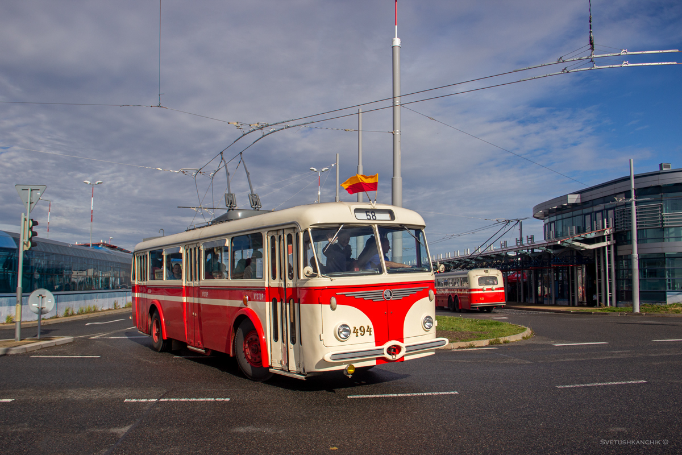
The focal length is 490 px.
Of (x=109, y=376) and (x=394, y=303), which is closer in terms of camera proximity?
(x=394, y=303)

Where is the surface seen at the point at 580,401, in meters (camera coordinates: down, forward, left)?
(2.31, 6.52, -3.17)

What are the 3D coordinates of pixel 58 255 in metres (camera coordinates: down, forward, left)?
(1.48, 25.92, 14.90)

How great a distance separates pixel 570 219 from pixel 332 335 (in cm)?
3980

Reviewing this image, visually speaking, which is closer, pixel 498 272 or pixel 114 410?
pixel 114 410

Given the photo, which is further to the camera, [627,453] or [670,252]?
[670,252]

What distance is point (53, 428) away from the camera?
561cm

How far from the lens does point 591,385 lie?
7.50m

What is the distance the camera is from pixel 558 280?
40.2m

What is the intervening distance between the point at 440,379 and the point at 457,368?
3.82 feet

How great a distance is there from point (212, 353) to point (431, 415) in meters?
7.04

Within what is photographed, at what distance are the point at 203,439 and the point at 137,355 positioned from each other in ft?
22.8

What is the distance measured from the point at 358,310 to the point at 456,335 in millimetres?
7992

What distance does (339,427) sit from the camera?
18.1 feet

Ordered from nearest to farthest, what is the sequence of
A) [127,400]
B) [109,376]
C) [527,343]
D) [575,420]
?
1. [575,420]
2. [127,400]
3. [109,376]
4. [527,343]

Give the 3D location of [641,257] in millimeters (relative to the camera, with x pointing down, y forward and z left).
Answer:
(1962, 32344, -19784)

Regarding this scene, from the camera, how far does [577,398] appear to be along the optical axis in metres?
6.71

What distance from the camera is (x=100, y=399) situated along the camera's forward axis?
6.98 meters

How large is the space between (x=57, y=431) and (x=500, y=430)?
4.89 m

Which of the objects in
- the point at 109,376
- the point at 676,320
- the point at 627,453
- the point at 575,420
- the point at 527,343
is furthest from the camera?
the point at 676,320

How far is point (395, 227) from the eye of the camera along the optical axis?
7.79m

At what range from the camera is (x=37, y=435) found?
17.6 feet

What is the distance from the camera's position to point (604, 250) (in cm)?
3469
